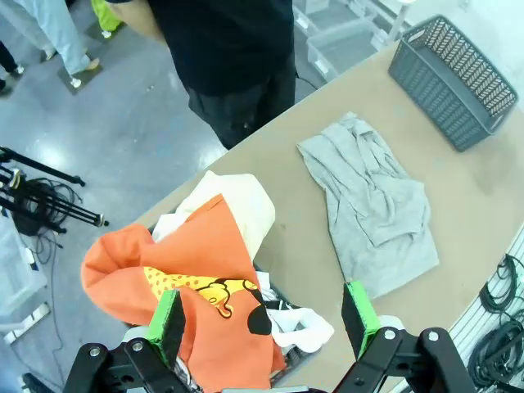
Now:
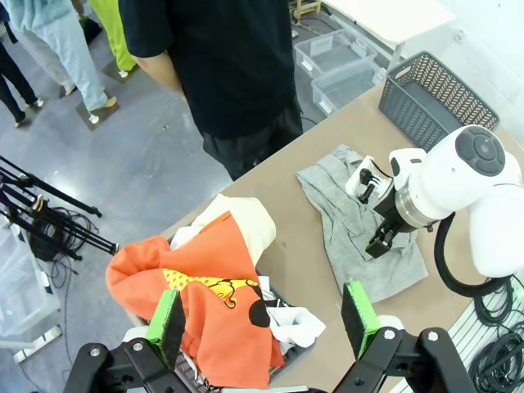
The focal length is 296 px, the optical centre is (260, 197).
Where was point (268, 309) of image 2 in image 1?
[269, 311]
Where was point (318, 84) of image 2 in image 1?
[314, 43]
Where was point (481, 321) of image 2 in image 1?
[485, 307]
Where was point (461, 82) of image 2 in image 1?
[479, 52]
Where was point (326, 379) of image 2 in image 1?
[328, 374]
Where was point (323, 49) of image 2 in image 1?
[320, 7]
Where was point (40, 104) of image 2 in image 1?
[20, 71]
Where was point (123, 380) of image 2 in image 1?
on the gripper
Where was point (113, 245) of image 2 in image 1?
[97, 216]
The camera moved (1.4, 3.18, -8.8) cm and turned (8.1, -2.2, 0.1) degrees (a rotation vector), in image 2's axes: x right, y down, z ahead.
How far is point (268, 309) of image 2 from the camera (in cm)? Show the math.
Same point in image 1: (269, 311)
Lens distortion: too large to triangulate
Depth by eye ≈ 43.9 cm
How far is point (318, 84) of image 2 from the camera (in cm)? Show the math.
Same point in image 1: (314, 43)
Lens distortion: too large to triangulate
Depth by eye ≈ 173.9 cm
